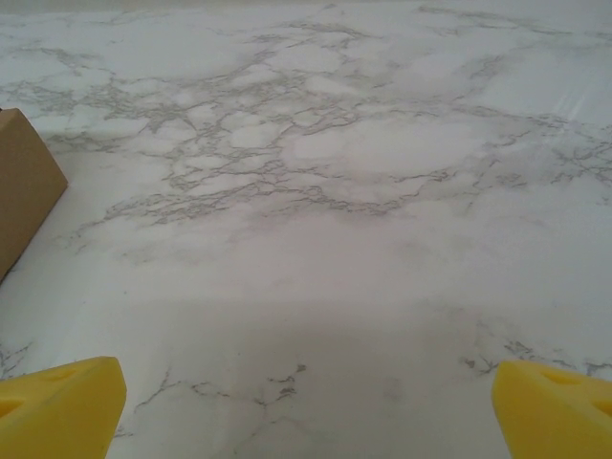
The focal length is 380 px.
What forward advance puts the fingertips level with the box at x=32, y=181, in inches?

~4.5 inches

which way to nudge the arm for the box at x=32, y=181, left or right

Left

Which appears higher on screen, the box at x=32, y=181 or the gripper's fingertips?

The box at x=32, y=181

